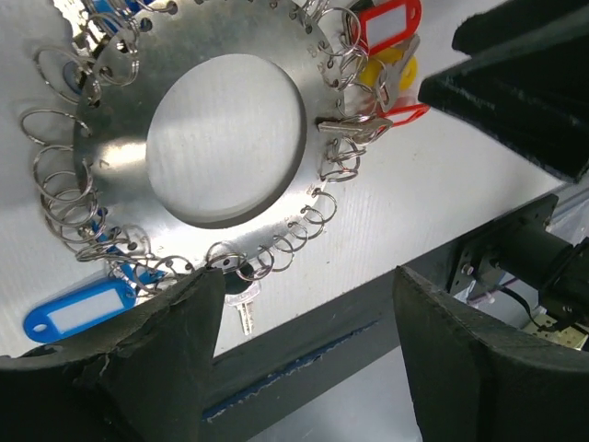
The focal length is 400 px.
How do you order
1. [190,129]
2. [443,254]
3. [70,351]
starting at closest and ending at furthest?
1. [70,351]
2. [190,129]
3. [443,254]

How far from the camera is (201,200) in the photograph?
0.20 m

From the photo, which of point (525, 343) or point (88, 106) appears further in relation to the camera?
point (88, 106)

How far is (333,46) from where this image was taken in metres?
0.20

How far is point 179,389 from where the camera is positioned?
0.328ft

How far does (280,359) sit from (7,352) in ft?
0.60

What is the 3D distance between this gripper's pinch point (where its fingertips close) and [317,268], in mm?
136

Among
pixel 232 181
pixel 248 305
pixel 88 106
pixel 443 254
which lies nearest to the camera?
pixel 88 106

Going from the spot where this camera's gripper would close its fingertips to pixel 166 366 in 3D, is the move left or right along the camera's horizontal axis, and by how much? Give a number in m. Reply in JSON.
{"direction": "left", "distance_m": 0.034}

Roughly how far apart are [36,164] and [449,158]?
274 mm

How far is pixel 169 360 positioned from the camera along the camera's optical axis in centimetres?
9.4

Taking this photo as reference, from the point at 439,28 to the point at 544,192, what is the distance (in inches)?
12.82

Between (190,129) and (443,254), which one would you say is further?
(443,254)

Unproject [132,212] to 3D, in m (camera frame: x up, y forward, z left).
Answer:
(0.004, 0.184, 0.073)

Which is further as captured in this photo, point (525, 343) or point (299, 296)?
point (299, 296)

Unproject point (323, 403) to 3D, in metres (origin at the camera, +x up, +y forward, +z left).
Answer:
(-0.183, 0.397, -0.029)

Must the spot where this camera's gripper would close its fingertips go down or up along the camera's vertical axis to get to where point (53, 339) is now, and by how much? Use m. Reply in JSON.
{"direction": "down", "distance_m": 0.036}

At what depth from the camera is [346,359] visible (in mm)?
378

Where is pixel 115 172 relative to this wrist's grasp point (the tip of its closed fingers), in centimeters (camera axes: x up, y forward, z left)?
(4.0, 2.0, 7.9)

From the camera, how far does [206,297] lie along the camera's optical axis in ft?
0.41

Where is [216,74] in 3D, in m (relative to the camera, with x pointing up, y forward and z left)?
(0.064, 0.177, 0.034)

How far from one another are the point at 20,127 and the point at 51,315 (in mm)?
88

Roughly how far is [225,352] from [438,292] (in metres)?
0.20

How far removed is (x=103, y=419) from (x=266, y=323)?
0.22 meters

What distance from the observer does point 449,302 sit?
0.332ft

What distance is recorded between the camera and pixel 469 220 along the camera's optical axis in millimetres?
387

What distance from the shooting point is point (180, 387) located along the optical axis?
0.10 metres
